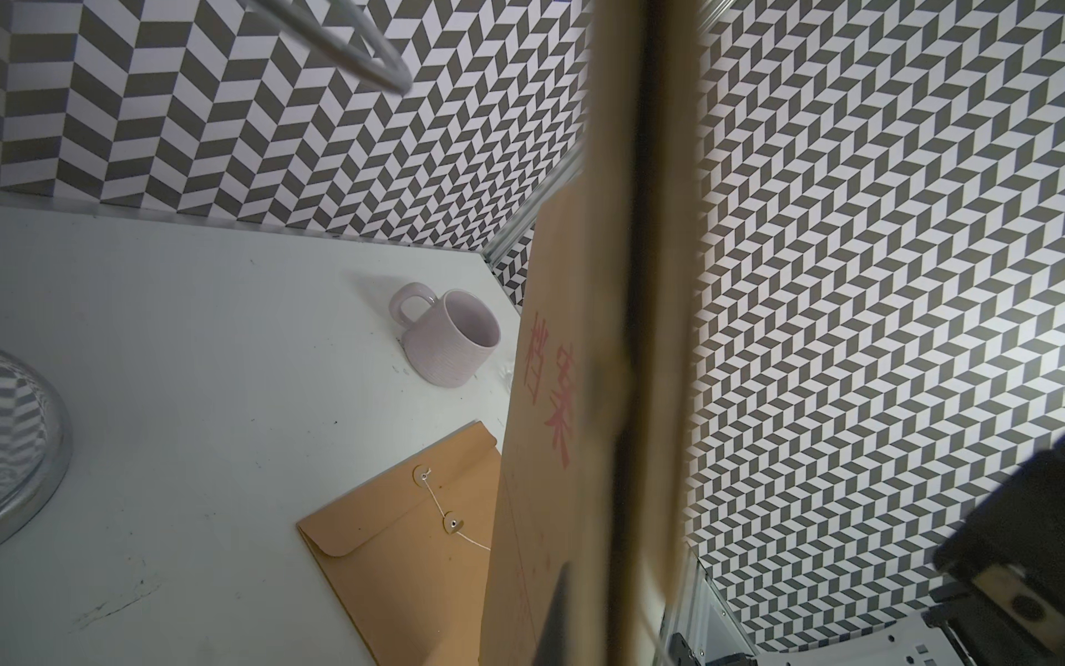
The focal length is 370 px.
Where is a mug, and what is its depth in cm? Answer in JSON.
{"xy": [452, 336], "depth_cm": 45.4}
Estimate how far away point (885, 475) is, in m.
0.622
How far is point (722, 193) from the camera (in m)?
0.635
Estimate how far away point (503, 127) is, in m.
0.549
